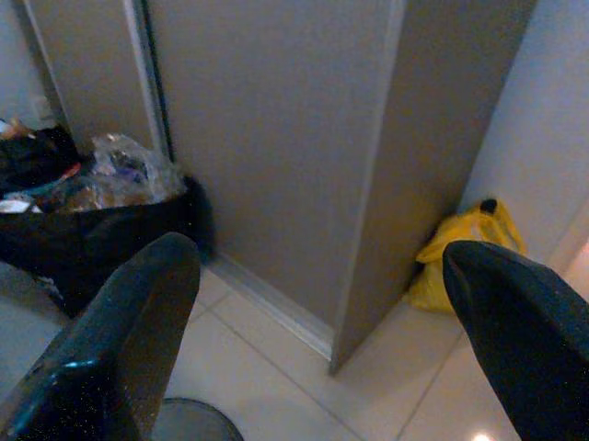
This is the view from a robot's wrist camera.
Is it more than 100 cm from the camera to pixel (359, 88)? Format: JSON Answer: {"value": false}
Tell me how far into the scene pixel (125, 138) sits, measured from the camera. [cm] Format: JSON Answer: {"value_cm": 92.3}
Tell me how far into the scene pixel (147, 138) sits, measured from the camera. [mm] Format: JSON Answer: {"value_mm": 1002}
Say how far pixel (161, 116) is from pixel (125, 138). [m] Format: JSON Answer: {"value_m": 0.104}
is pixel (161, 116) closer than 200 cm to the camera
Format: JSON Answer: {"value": true}
